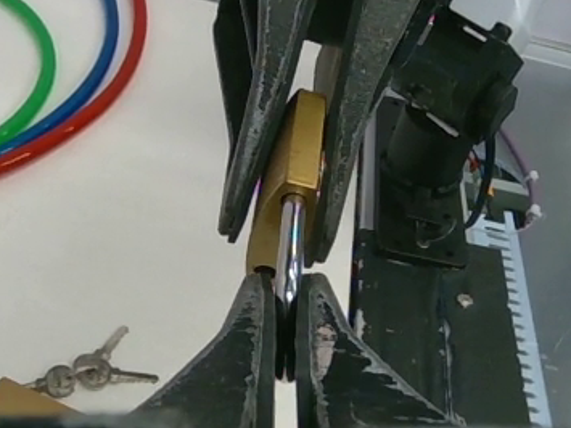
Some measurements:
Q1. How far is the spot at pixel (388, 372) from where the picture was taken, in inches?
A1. 3.6 inches from the camera.

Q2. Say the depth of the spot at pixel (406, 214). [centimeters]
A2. The spot at pixel (406, 214) sits about 53.1 centimeters away.

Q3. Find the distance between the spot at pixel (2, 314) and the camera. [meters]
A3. About 0.415 meters.

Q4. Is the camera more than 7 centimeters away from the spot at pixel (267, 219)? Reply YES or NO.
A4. YES

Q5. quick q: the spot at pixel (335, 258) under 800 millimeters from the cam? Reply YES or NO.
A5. YES

